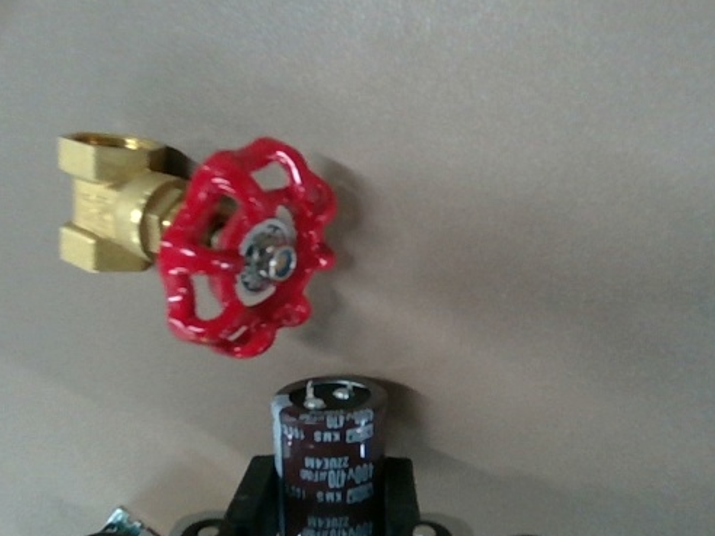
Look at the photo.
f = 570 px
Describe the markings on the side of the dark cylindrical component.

It has pale printed letters and numbers that appear upside down, along with a light stripe down one side.

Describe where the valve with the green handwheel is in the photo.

The valve's handwheel is red, not green, and it is in the left half of the photo, above the dark cylinder.

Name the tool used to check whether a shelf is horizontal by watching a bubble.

A spirit level

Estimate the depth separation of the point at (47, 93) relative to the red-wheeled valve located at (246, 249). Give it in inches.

Looks like 1.7in.

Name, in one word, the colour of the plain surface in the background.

Grey

